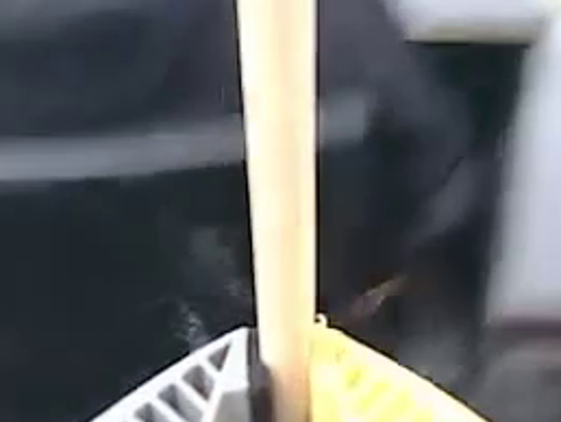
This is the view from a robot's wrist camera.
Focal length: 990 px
Please report the distance between the lens and the point at (135, 129). No need to be exact. 21 in.
Please report the distance between the lens and the point at (107, 383). No need to be exact. 23 in.
Please report the distance between the lens and the point at (68, 344). No need to be exact. 22 in.
Please report the distance between the lens and the point at (79, 11). No need to be exact. 20 in.
Please report the distance between the lens and the point at (244, 399). No need to be exact. 5 in.
